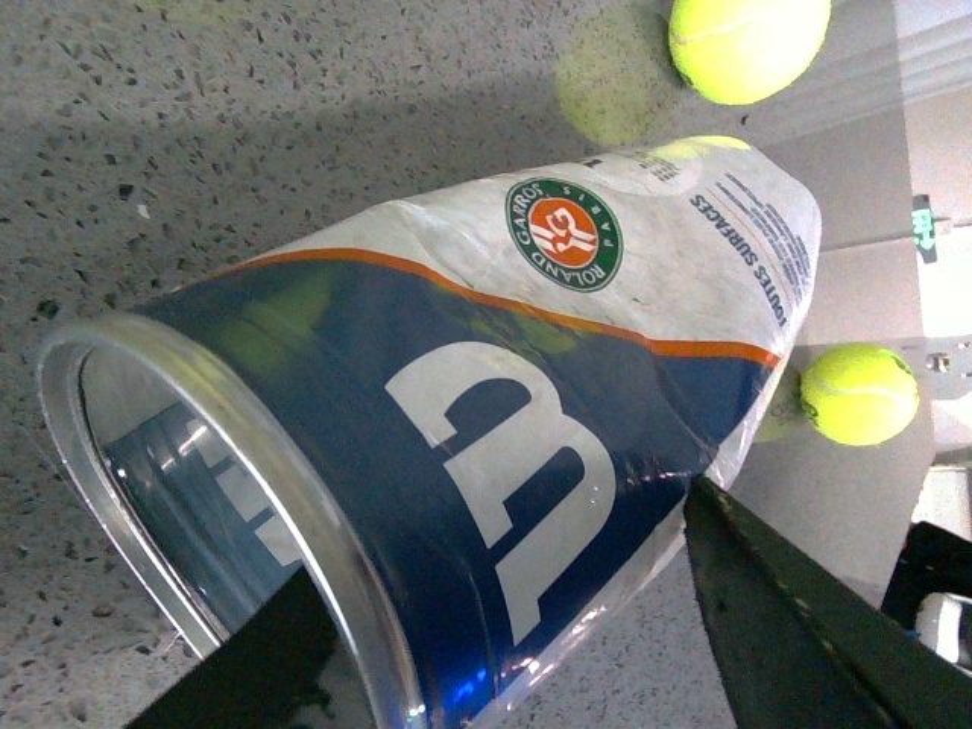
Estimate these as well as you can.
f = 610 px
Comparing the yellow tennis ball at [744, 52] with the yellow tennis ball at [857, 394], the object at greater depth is the yellow tennis ball at [857, 394].
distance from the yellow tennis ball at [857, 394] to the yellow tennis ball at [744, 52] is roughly 0.227 metres
